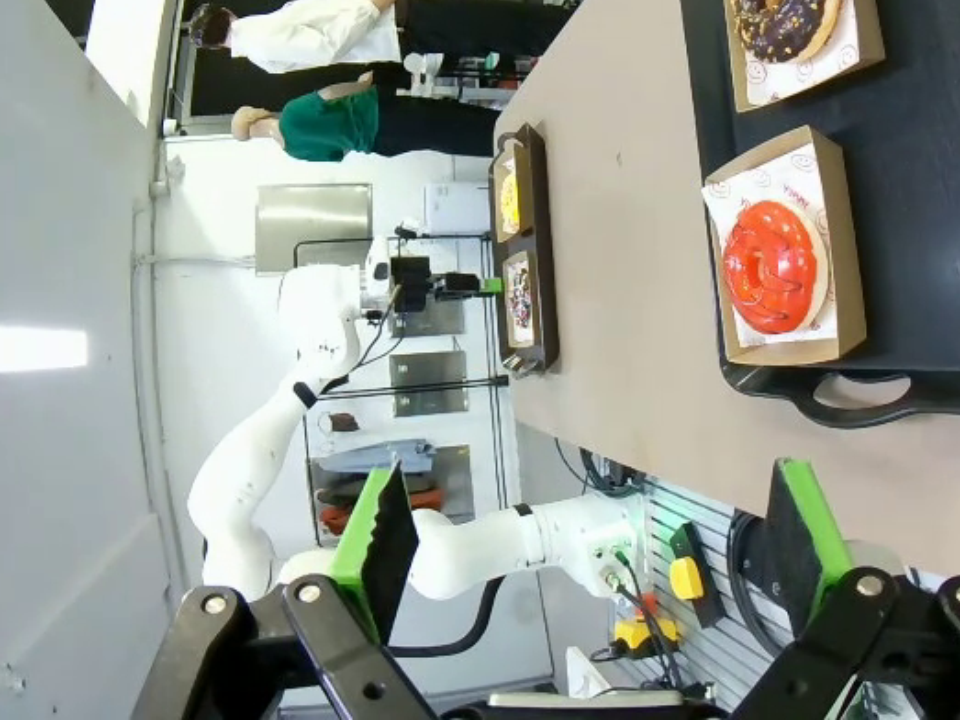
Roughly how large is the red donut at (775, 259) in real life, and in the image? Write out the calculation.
Real span ≈ 8.7 cm
Opposite edges: (760, 202), (789, 331)
Apparent span = sqrt((789 - 760)^2 + (331 - 202)^2) = 132 px
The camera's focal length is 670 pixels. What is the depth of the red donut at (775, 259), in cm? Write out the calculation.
Distance from the camera = focal length * real span / apparent span = 670 * 8.7 / 132 = 44.2 cm
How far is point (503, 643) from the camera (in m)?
4.04
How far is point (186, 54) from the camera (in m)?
3.76
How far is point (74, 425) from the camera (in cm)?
237.8
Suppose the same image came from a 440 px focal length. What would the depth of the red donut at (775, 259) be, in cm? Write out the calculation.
Distance from the camera = focal length * real span / apparent span = 440 * 8.7 / 132 = 29.0 cm
